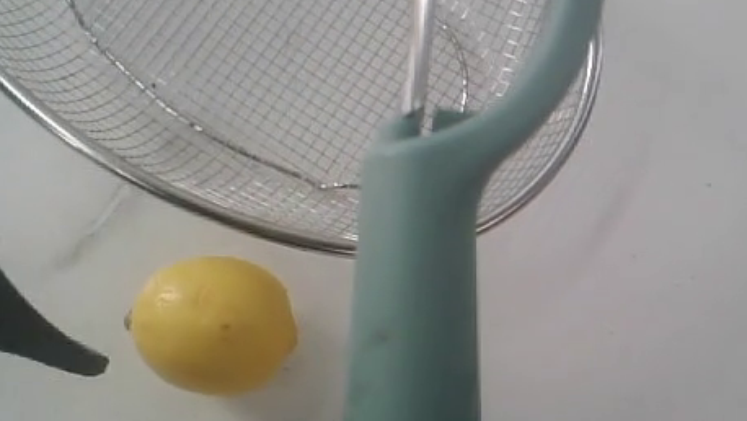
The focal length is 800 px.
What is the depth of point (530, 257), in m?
0.387
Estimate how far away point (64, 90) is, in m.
0.357
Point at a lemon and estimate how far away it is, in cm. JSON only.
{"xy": [209, 320], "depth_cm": 31.8}
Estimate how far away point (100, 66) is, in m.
0.380
